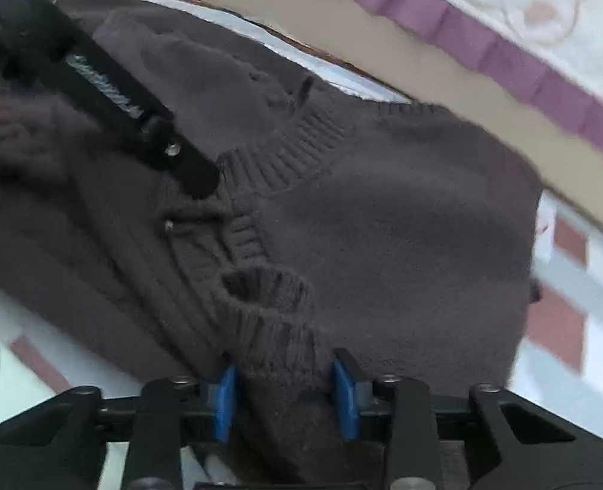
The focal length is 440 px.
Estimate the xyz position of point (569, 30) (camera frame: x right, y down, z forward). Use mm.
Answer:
(266, -211, 338)

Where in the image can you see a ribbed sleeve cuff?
(270, 318)

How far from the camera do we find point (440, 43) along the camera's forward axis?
41.9cm

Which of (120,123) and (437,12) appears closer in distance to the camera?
(120,123)

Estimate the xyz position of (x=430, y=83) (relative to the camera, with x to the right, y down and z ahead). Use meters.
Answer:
(0.144, -0.179, 0.453)

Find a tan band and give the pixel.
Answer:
[443, 78]

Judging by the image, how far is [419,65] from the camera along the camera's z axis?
448 millimetres

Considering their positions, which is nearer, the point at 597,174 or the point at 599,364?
the point at 599,364

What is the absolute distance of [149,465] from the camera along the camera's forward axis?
0.06 m

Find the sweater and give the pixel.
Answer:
(407, 229)

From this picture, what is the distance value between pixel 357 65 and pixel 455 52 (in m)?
0.12

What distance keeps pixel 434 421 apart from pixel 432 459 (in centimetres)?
1.4

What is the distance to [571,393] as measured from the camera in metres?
0.24

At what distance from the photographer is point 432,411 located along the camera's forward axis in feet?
0.27

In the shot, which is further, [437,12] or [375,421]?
[437,12]

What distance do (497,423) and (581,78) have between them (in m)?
0.42

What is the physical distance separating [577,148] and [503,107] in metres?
0.09

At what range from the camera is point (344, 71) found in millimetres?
471

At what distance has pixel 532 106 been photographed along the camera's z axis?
40.5 centimetres

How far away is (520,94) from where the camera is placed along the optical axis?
40.5 centimetres
